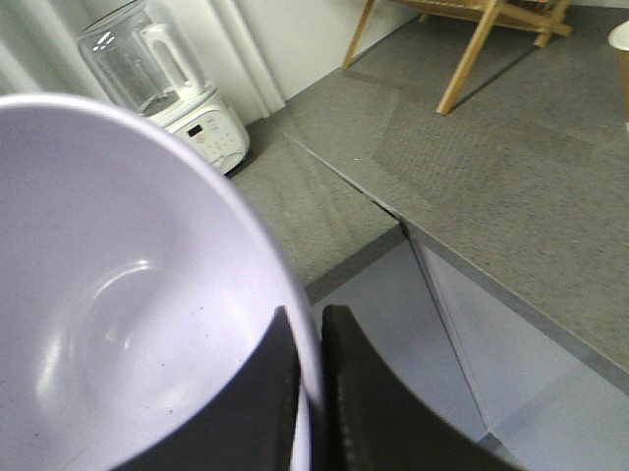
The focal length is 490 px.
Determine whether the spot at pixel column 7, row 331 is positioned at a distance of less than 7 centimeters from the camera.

No.

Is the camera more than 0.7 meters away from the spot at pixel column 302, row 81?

Yes.

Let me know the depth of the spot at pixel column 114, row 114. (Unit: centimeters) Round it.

Approximately 12 centimeters.

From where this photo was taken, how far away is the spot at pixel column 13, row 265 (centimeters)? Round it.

Approximately 17 centimeters.

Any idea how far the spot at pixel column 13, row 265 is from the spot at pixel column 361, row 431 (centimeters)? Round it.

Approximately 15 centimeters.

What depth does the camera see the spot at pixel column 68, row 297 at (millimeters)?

Approximately 180 millimeters.

